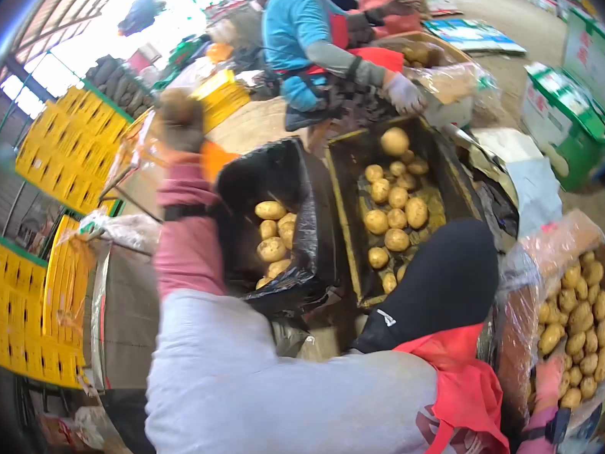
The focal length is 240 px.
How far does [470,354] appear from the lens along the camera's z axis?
294mm

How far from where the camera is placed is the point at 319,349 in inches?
30.02

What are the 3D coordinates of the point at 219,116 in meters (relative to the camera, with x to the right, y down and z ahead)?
(-0.698, -0.918, 1.724)

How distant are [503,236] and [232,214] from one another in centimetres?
96.1

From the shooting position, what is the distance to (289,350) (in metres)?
0.75

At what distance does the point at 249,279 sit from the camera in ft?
2.60

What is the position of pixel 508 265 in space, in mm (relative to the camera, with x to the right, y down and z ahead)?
(504, 90, 406)

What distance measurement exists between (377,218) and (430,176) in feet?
1.01

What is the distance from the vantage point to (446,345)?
12.10 inches

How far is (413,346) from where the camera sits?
0.33 metres

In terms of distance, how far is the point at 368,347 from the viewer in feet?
1.28

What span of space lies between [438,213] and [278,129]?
1161mm

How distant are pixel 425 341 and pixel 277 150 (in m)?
0.66

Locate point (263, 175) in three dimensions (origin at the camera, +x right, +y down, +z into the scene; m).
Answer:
(-0.135, -0.177, 0.789)

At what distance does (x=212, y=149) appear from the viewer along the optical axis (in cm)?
94.8

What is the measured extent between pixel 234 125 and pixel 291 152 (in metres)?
1.15

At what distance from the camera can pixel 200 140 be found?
0.38 m
